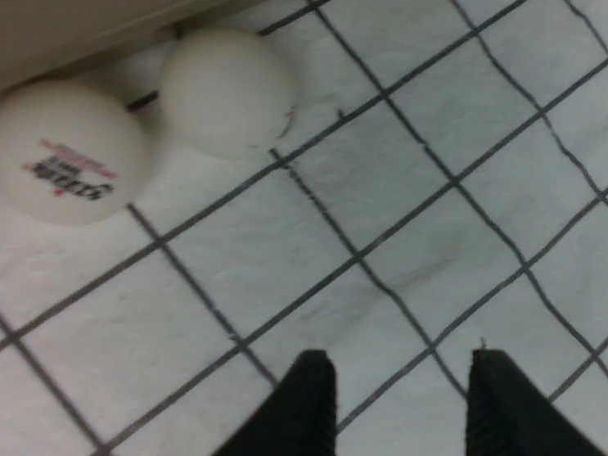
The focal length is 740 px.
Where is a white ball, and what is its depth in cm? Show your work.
Position in the image: (68, 143)
Edges: (67, 82), (67, 224)
Size in the image = 224 - 82 = 142 px
True size ≈ 3.8 cm
Depth = focal length · true size / size in the image = 740 · 3.8 / 142 = 19.8 cm
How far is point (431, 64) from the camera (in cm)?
27.6
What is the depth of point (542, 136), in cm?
28.4
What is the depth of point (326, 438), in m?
0.097
